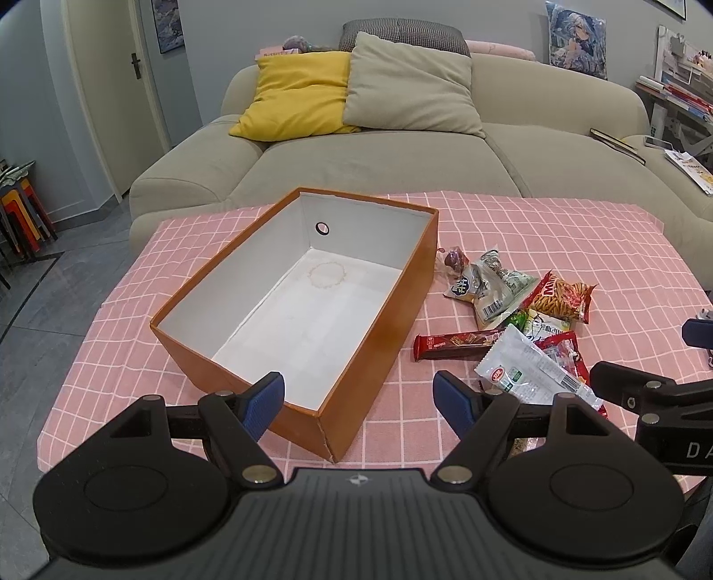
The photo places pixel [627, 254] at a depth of 478 mm.
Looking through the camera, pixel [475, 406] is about 99 mm away.
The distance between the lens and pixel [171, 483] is 51 mm.
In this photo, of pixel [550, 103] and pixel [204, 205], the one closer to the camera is pixel [204, 205].
